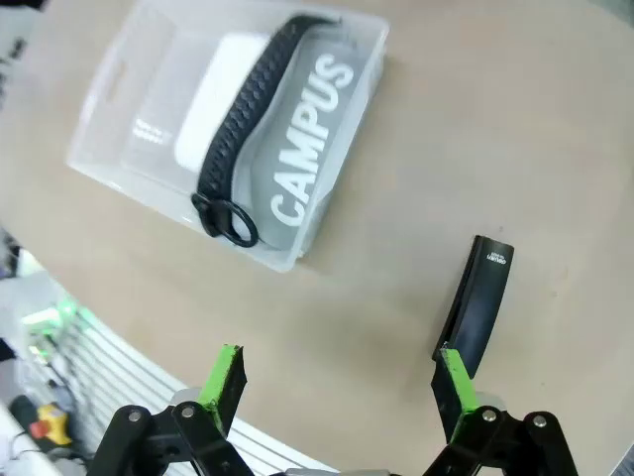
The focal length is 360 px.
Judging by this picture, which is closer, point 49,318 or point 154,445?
point 154,445

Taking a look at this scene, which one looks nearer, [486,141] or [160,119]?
[486,141]

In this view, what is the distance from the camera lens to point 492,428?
0.277 feet

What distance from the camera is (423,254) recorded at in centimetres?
30.5

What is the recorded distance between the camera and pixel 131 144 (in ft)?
1.270

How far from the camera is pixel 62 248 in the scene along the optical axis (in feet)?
1.395

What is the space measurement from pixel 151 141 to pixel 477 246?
0.367 m

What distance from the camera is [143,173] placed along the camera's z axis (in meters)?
0.382

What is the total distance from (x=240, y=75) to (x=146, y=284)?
10.17 inches

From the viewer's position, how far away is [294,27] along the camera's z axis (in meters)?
0.224

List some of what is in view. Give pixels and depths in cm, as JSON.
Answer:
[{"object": "stapler", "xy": [477, 302], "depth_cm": 25.2}, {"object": "basket", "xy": [120, 74], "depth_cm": 33.0}]

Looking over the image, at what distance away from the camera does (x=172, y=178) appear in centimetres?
37.0

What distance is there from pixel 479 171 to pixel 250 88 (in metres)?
0.205

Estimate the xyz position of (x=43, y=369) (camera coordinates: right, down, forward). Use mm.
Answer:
(-637, 285, 620)

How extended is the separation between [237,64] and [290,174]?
17.4 centimetres

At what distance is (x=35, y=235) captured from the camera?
44.7cm

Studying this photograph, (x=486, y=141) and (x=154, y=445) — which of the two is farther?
(x=486, y=141)

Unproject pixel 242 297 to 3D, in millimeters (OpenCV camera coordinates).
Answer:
(-76, 50, 350)
